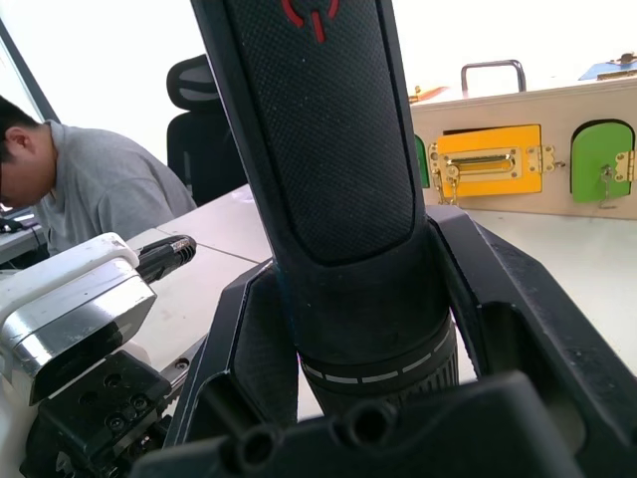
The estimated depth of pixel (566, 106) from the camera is 0.341 metres.
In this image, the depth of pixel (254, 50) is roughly 0.058 metres.
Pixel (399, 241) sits 0.071 metres from the camera.
